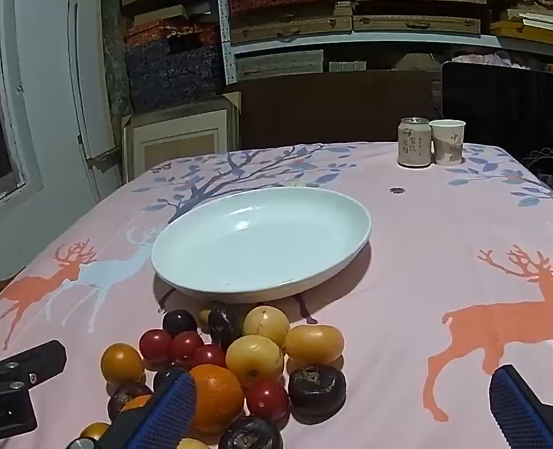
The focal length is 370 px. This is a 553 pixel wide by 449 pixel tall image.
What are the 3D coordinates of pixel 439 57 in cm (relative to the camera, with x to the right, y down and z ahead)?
(66.3, -75.5, 135.7)

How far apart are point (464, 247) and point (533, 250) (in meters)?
0.088

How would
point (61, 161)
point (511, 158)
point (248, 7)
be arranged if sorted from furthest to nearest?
point (61, 161) → point (248, 7) → point (511, 158)

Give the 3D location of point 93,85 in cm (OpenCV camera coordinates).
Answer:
(-93.2, -70.2, 156.6)

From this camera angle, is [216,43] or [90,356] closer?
[90,356]

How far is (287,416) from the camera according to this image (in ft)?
0.747

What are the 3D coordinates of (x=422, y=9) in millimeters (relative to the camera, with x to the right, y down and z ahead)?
(550, -922, 1245)

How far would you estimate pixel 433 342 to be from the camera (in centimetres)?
26.5

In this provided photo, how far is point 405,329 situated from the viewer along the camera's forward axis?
11.23 inches

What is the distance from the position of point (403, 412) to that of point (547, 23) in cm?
162.6

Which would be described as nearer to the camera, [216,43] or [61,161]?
[61,161]

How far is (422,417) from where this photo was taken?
203 millimetres

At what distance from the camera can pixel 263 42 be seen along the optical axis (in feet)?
4.832

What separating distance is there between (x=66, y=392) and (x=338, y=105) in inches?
56.76

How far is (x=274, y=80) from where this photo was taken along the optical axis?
4.972 feet

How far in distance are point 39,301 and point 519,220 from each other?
65.4cm

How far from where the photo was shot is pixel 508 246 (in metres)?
0.368

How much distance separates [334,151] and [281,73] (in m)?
0.919

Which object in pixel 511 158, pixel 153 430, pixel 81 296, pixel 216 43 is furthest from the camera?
pixel 216 43

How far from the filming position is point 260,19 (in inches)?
55.88

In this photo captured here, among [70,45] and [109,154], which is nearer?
[70,45]

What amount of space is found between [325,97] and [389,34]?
1.284 feet

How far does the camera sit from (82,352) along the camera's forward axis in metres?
0.315
